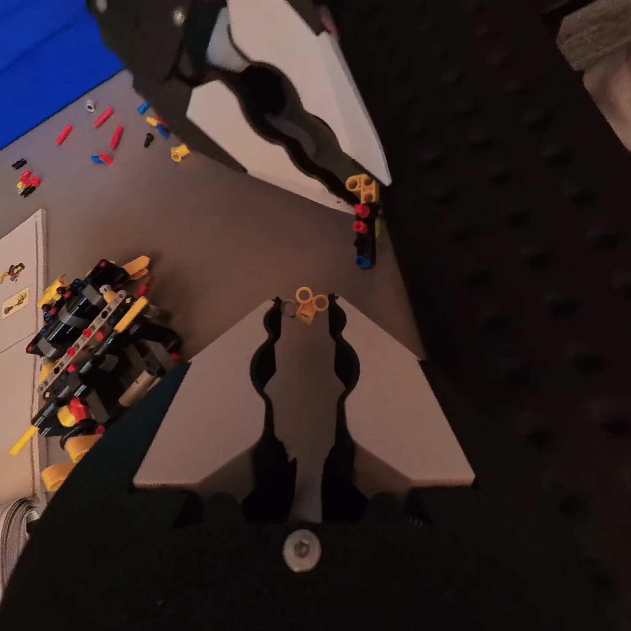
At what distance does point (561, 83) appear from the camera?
0.15m

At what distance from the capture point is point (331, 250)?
0.19 meters

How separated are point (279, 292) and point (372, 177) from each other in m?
0.08

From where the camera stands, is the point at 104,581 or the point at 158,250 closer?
the point at 104,581

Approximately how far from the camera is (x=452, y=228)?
0.491 feet

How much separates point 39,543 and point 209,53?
0.654 feet

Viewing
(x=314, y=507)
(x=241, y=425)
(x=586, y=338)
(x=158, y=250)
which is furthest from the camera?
(x=158, y=250)

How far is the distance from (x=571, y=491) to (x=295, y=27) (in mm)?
199

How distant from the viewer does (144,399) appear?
0.08 metres

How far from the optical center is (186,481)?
6.1 cm

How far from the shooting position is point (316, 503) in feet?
0.49

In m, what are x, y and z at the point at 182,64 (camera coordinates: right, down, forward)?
(-0.063, -0.117, 0.153)

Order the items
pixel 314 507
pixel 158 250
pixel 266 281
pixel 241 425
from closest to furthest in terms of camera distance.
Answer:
1. pixel 241 425
2. pixel 314 507
3. pixel 266 281
4. pixel 158 250

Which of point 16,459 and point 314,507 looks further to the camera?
point 16,459

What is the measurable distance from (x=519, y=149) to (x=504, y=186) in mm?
19

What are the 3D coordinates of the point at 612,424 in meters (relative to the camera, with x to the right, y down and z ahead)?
(0.100, 0.037, 0.109)

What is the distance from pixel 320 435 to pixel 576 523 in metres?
0.10

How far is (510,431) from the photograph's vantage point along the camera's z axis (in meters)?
0.12

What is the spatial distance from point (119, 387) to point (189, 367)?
136 mm

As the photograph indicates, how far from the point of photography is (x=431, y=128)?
16.9 centimetres

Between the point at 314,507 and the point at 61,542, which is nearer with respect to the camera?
the point at 61,542

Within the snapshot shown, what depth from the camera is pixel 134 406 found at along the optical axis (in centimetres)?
7.8

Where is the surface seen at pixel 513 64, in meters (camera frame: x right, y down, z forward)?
(0.097, -0.123, 0.164)
